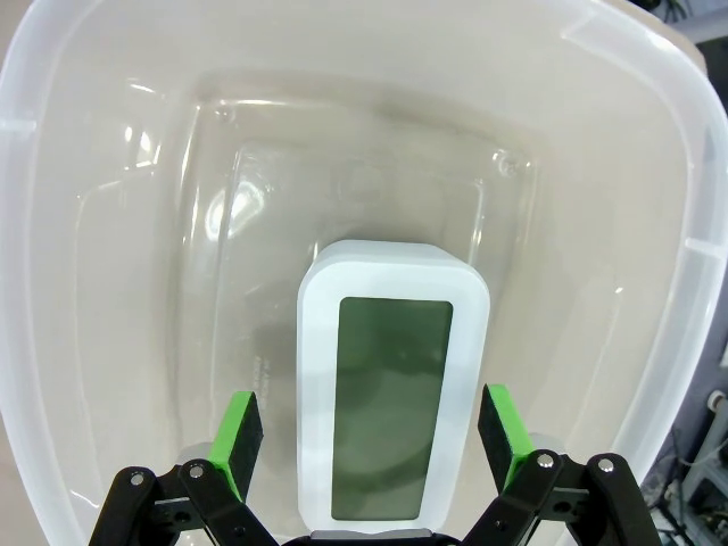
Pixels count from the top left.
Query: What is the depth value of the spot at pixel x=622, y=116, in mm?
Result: 173 millimeters
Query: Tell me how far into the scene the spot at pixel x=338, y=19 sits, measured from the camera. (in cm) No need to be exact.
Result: 16 centimeters
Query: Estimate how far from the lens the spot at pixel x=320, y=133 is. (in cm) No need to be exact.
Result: 17 centimeters
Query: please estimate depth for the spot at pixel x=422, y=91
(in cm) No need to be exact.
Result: 17 centimeters
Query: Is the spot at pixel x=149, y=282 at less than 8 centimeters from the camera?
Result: no
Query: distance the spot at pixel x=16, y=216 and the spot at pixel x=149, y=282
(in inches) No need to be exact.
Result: 4 inches
